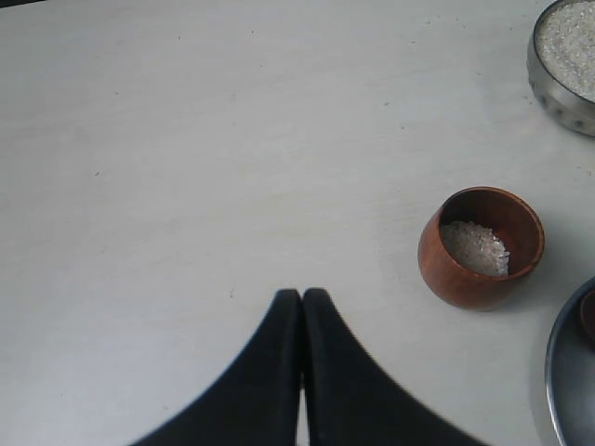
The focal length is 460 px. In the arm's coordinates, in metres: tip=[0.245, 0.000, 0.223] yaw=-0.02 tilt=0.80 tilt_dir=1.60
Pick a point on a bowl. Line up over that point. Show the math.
Bowl: pixel (493, 208)
Where the gripper would land: (315, 384)
Offset right in the image ≈ 0.130 m
Offset up in the image ≈ 0.115 m
Image right, in the arm's axes = (cos(yaw), sin(yaw)) = (cos(-0.02), sin(-0.02)) = (1.000, -0.020)
Image up, in the arm's axes = (-sin(yaw), cos(yaw)) = (0.020, 1.000)
Move = offset right × image right + offset up × image up = 0.130 × (1.000, -0.020) + 0.115 × (0.020, 1.000) = (0.132, 0.112) m
Target = tip + move = (0.245, 0.000) + (0.132, 0.112) = (0.377, 0.112) m
Distance to move = √(0.132² + 0.112²) = 0.173 m
Lined up before moving (within 0.02 m)? 0.173 ≥ 0.02, so no
